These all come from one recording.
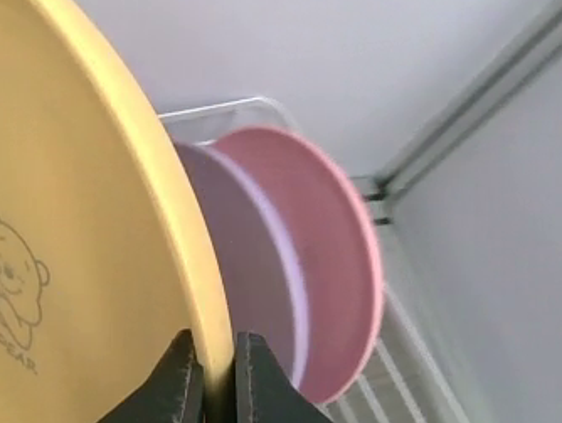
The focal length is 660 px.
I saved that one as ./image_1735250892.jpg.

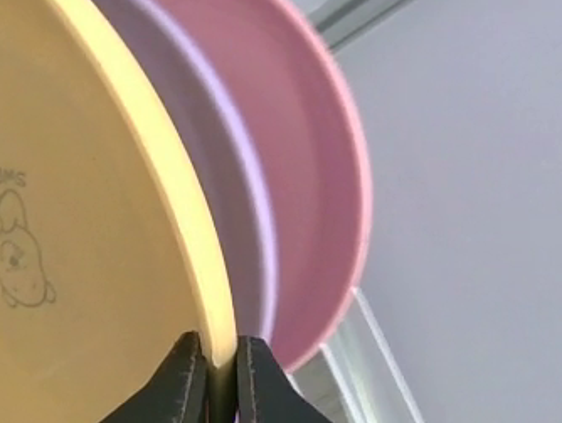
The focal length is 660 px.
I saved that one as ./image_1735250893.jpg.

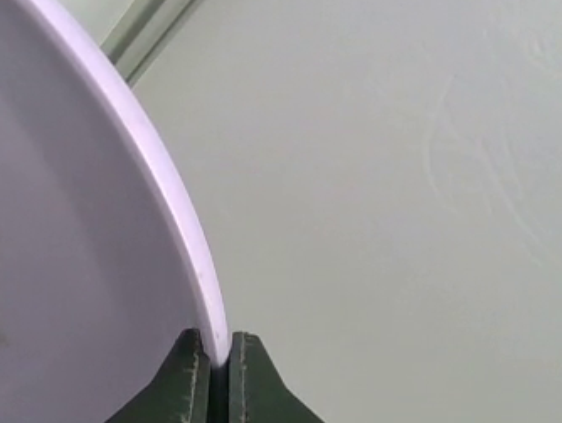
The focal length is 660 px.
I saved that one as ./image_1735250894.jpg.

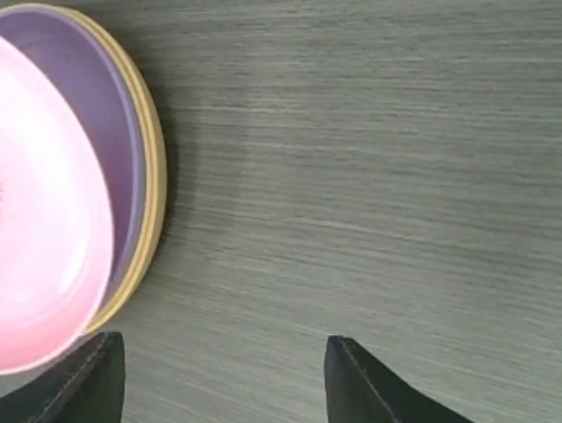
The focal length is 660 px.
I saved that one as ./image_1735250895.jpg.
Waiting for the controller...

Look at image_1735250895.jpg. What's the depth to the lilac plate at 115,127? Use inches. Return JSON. {"answer_in": 13.9}
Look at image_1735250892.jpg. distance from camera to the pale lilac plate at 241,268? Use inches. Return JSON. {"answer_in": 15.0}
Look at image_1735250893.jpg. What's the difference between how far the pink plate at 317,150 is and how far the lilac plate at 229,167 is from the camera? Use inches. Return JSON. {"answer_in": 2.6}
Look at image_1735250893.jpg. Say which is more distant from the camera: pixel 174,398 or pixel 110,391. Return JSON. {"answer": "pixel 110,391"}
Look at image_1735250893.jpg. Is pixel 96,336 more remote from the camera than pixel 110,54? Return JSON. {"answer": true}
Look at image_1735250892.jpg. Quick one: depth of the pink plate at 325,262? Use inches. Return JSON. {"answer_in": 16.9}
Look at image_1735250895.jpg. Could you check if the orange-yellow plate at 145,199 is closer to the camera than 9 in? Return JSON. {"answer": false}
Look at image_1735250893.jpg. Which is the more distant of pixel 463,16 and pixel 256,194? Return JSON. {"answer": "pixel 463,16"}
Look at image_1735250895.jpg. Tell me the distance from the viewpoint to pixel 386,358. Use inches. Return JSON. {"answer_in": 11.9}
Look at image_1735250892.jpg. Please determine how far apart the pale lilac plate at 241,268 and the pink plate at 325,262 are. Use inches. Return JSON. {"answer_in": 2.8}
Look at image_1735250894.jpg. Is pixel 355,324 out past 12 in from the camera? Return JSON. {"answer": true}
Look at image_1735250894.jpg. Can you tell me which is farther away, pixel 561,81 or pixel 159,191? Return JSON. {"answer": "pixel 561,81"}
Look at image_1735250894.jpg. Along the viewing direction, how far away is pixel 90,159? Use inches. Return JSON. {"answer_in": 5.5}
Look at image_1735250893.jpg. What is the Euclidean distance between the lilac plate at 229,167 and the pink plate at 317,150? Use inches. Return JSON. {"answer_in": 2.9}
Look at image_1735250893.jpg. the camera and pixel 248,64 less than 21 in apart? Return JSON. {"answer": true}
